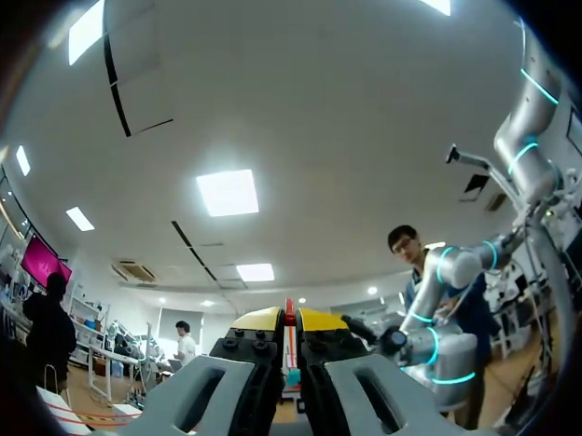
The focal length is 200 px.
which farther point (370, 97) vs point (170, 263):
Point (170, 263).
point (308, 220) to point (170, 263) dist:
2.52m.
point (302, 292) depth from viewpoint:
3.92m.
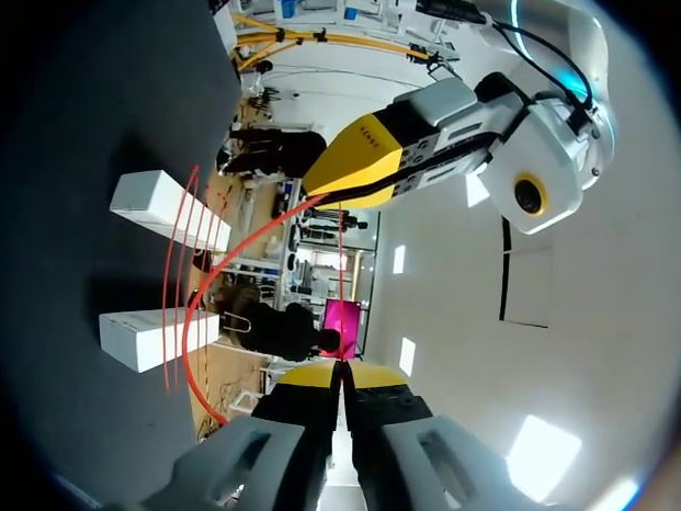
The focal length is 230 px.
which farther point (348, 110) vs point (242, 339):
Point (348, 110).
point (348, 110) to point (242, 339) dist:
2.87m.
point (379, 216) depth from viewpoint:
5.50m.
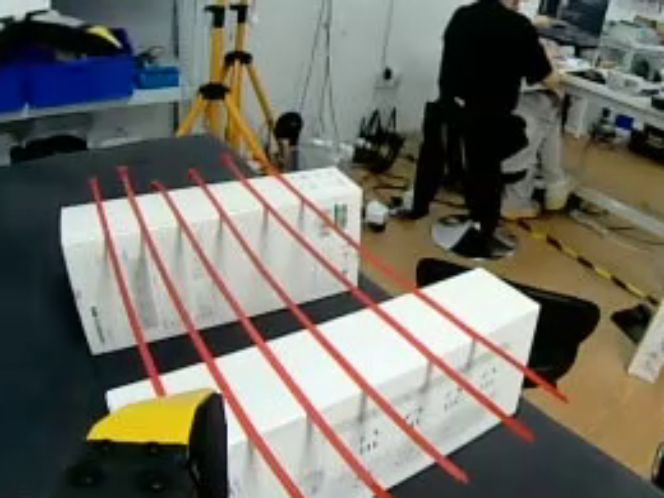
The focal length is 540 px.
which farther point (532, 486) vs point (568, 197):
Point (568, 197).
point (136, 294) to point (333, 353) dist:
0.22m.
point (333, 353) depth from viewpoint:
0.31m.
